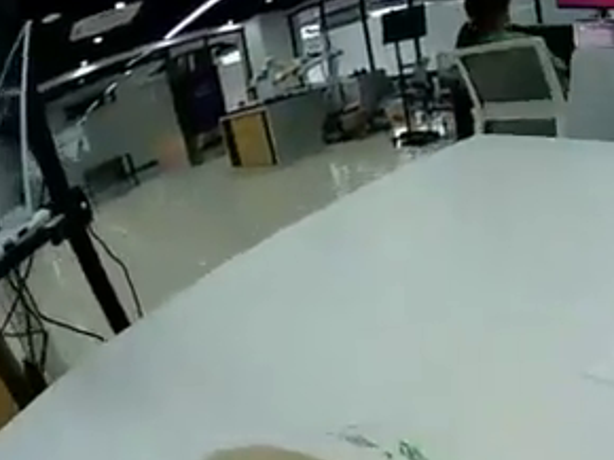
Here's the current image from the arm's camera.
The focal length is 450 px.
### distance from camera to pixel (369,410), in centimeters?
27.1 centimeters.

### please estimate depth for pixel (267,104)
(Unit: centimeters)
442.4 centimeters.

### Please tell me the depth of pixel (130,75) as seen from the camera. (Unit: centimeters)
567.4 centimeters.

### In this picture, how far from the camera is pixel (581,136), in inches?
29.0 inches.

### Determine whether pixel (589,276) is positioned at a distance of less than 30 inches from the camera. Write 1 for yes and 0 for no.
1

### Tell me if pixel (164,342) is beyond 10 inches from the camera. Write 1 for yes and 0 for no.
1

